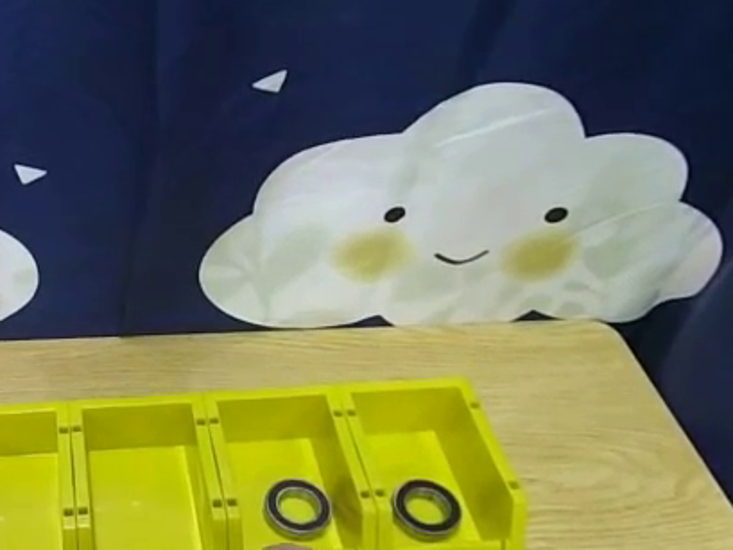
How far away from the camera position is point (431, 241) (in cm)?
79.0

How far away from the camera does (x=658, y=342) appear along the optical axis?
0.924 metres

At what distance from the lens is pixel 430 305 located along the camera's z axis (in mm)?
857

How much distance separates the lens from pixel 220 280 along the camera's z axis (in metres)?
0.764

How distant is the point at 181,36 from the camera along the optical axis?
22.12 inches

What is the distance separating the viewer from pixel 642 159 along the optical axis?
2.549 ft

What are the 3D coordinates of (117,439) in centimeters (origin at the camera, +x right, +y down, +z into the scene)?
(-18.9, 14.5, 65.5)

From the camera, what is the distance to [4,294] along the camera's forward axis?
2.324ft

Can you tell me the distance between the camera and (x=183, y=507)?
0.673 meters

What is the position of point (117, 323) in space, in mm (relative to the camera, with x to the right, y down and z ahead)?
(-222, 51, 769)

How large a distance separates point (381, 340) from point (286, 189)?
22.2 centimetres

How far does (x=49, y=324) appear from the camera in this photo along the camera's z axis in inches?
29.57

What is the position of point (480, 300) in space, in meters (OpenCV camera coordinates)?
(0.098, 0.026, 0.865)

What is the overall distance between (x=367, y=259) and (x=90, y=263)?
241 mm
